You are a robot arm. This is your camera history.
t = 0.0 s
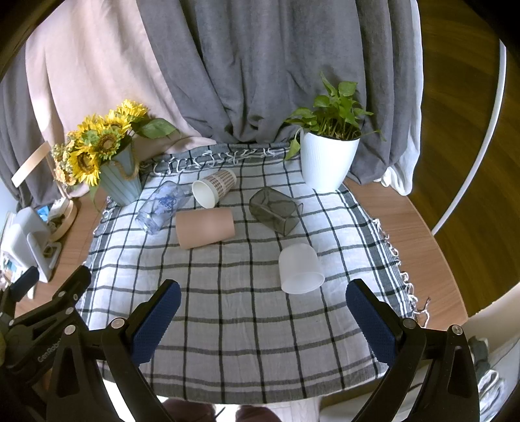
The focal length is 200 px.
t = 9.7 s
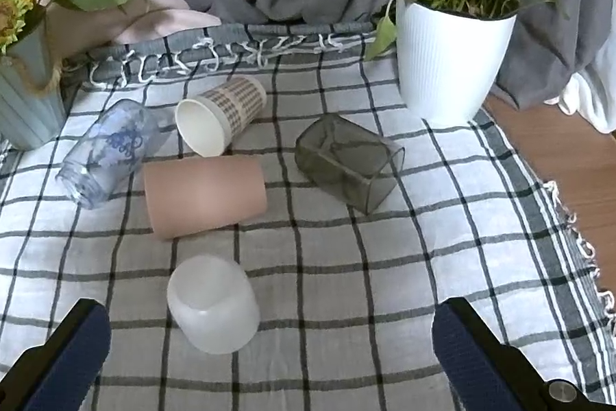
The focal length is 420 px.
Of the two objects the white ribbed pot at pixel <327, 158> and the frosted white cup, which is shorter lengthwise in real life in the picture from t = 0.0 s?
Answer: the frosted white cup
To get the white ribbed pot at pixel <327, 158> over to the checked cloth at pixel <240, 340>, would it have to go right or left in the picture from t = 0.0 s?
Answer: left
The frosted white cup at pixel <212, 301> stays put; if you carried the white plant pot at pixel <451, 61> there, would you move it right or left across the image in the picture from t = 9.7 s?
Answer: left
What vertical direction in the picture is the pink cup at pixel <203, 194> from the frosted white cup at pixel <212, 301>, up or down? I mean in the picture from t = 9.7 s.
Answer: up
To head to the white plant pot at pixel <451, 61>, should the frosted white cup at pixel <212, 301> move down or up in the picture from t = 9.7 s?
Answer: up
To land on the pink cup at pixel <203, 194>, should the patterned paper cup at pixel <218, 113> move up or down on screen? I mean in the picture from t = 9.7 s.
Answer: down
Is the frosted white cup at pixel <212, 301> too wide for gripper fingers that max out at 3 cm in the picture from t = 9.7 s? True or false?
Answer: true
